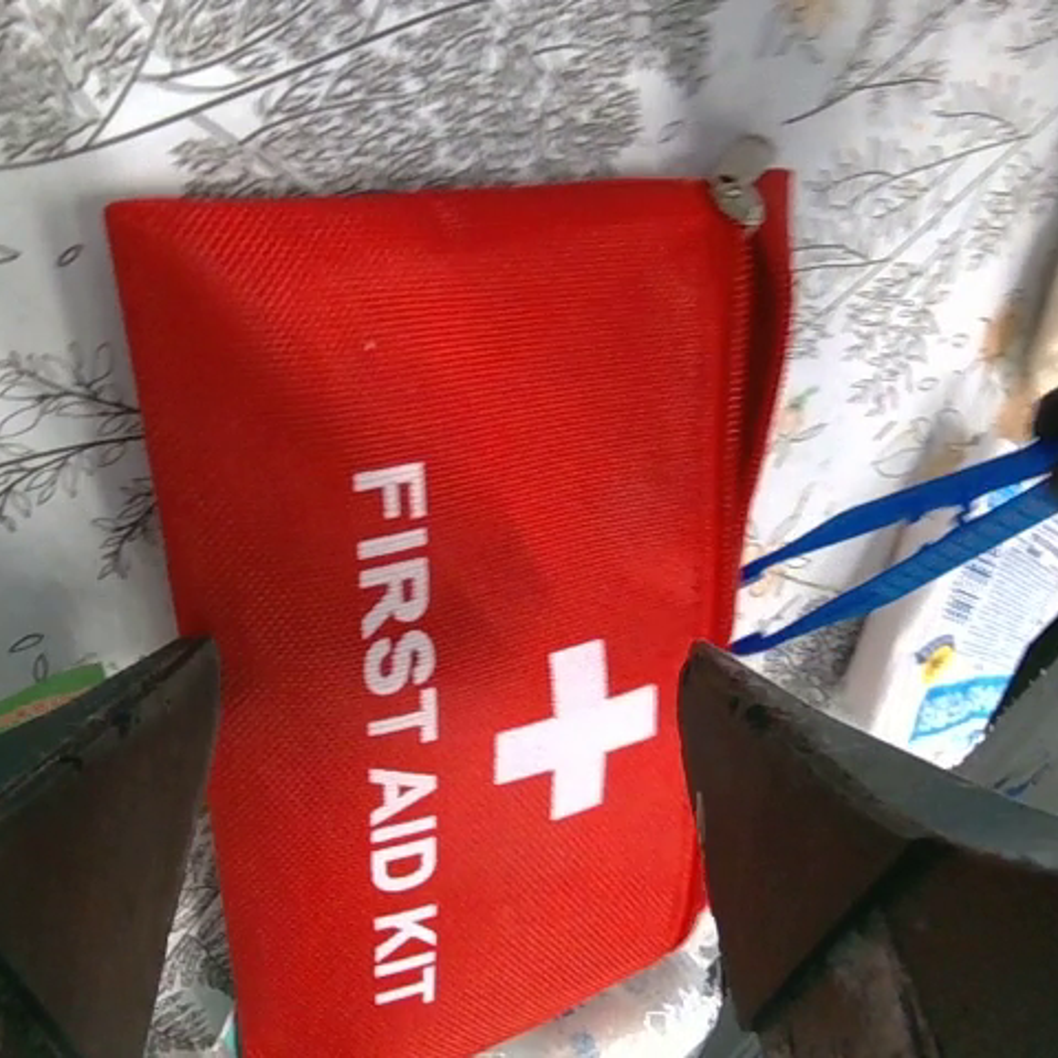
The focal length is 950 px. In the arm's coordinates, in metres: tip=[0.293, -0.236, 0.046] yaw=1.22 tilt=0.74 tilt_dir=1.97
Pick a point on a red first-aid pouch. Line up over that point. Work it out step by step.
Red first-aid pouch: at (459, 373)
Where the gripper would land: (403, 629)
Error right in the image ≈ 0.012 m
Error up in the image ≈ 0.042 m
Image right, in the arm's axes = (cos(yaw), sin(yaw)) = (cos(1.22), sin(1.22)) = (0.344, 0.939)
Image up, in the arm's axes = (-sin(yaw), cos(yaw)) = (-0.939, 0.344)
Move = error right * image right + error up * image up = 0.012 * (0.344, 0.939) + 0.042 * (-0.939, 0.344) = (-0.035, 0.026) m
Target = tip + move = (0.293, -0.236) + (-0.035, 0.026) = (0.258, -0.210) m
Distance to move = sqrt((-0.035)^2 + 0.026^2) = 0.044 m
Lined up to begin with (within 0.02 m)? 0.044 >= 0.02, so no
